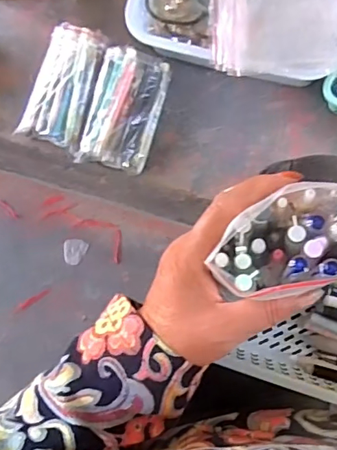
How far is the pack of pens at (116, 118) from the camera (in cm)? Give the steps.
Endpoints: (142, 52), (107, 167)
Real size ≈ 16.3 cm
Apparent size = √((142 − 107)² + (167 − 52)²) = 120 px
Focal length ≈ 500 px
Depth = focal length × real size / apparent size = 500 × 16.3 / 120 = 67.9 cm
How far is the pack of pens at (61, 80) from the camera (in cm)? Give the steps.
Endpoints: (84, 27), (45, 141)
Real size ≈ 16.7 cm
Apparent size = √((84 − 45)² + (141 − 27)²) = 120 px
Depth = focal length × real size / apparent size = 500 × 16.7 / 120 = 69.6 cm
